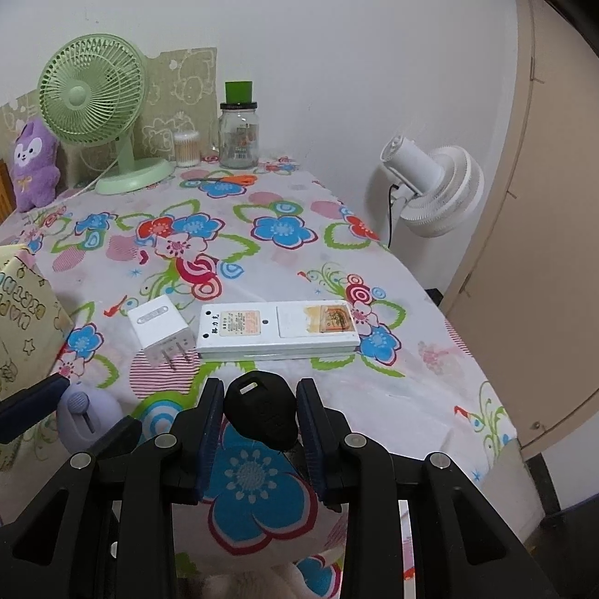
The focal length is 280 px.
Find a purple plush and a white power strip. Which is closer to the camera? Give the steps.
Purple plush: pixel (35, 175), depth ≈ 41.3 cm
White power strip: pixel (265, 329), depth ≈ 20.2 cm
Comparison: 20.2 < 41.3
Closer to the camera: white power strip
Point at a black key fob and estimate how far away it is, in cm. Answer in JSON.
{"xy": [260, 404], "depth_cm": 11.7}
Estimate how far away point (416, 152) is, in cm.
52.4
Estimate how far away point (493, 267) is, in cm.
86.4
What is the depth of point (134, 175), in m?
0.465
